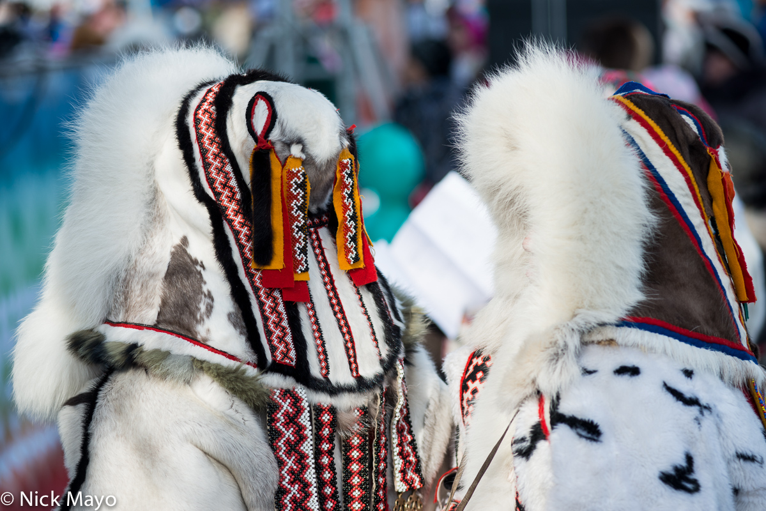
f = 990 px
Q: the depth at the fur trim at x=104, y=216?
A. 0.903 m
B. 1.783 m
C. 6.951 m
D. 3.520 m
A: A.
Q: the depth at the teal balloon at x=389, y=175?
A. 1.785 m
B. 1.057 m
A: A.
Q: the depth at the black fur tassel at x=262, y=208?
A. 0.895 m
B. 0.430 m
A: A.
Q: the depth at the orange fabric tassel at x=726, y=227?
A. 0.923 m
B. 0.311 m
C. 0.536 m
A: A.
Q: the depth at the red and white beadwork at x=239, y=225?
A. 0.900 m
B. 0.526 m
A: A.
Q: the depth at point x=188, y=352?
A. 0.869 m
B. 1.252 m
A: A.
